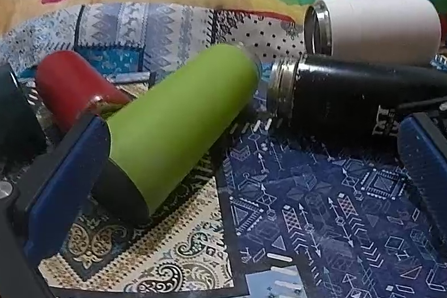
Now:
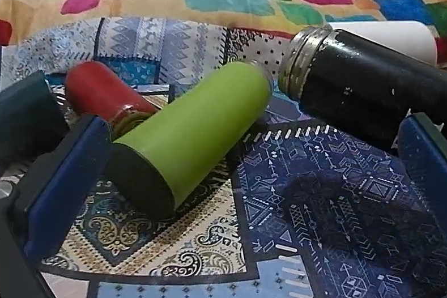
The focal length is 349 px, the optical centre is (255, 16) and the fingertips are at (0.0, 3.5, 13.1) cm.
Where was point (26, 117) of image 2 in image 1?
out of view
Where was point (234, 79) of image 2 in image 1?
[217, 64]
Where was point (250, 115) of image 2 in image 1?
[237, 103]
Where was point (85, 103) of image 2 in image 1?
[55, 96]
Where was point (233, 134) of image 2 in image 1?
[217, 126]
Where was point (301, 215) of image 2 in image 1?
[296, 217]
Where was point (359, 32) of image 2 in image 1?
[354, 8]
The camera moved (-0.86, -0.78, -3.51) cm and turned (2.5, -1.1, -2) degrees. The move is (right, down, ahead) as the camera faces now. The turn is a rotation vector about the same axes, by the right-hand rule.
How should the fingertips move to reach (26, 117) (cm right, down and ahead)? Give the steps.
Match in image 1: out of view, so can't triangulate
Depth: about 23.9 cm
Right of the camera: about -19.2 cm
Down from the camera: about 8.5 cm
From the fingertips = (right, down, depth) - fingertips = (-19.2, 8.5, 23.9) - (0.0, 3.5, 13.1) = (-19.2, 5.0, 10.8) cm
Between the fingers? no
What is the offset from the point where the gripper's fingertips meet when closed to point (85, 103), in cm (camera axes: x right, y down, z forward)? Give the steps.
Match in image 1: (55, 96)
Lens distortion: too large to triangulate
Depth: about 27.8 cm
Right of the camera: about -15.2 cm
Down from the camera: about 7.7 cm
From the fingertips = (right, down, depth) - fingertips = (-15.2, 7.7, 27.8) - (0.0, 3.5, 13.1) = (-15.2, 4.2, 14.7) cm
Between the fingers? no
